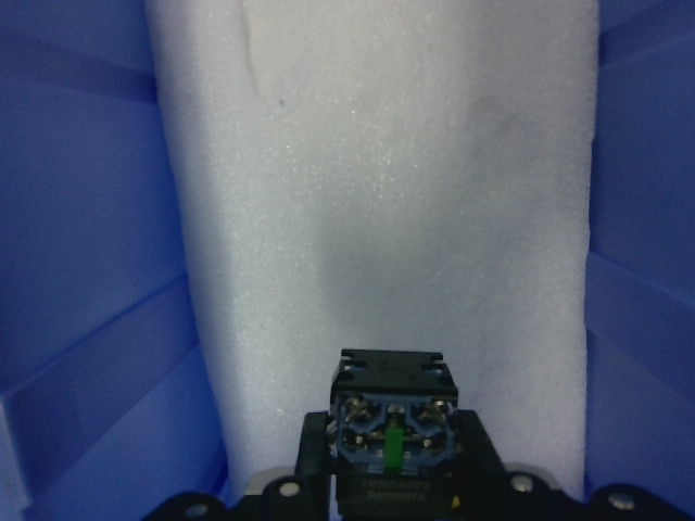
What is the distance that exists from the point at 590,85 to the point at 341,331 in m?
0.139

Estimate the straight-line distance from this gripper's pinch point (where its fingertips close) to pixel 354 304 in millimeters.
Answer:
68

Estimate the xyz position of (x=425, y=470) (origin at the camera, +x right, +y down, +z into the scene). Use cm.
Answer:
(2.0, 5.6, 13.5)

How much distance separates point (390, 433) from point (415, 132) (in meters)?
0.116

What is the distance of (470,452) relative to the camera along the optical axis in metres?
0.131

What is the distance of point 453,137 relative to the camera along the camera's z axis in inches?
7.83

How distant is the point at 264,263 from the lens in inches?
8.38

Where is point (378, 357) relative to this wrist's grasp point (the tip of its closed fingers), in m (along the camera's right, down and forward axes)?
(-0.003, -0.025, 0.010)

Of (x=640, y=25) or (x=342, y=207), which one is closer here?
(x=640, y=25)

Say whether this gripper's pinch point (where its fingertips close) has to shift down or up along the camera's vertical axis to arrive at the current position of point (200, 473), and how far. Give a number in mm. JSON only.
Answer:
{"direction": "down", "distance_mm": 37}

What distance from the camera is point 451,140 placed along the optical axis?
0.653 feet

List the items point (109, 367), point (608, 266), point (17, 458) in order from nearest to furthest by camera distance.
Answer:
point (17, 458) → point (109, 367) → point (608, 266)

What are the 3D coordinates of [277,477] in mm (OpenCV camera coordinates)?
(-17, 51, 120)

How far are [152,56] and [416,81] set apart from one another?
0.346 ft

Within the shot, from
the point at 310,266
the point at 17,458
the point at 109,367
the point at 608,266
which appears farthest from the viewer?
the point at 310,266

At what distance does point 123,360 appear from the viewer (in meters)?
0.168

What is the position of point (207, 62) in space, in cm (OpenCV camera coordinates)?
(-5.6, -7.9, 19.8)

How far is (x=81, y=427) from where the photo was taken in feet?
0.478

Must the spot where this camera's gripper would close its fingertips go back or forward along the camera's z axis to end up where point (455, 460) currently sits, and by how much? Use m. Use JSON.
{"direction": "back", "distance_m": 0.025}

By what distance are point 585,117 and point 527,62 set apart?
3.1 centimetres

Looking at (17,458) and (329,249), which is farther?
(329,249)

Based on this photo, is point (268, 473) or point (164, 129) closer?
point (268, 473)

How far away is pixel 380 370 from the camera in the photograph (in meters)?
0.160

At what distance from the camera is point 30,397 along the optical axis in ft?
0.415

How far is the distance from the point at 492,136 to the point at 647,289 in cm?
7.9

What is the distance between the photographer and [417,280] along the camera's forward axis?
0.694 feet

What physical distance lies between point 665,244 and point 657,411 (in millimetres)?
55
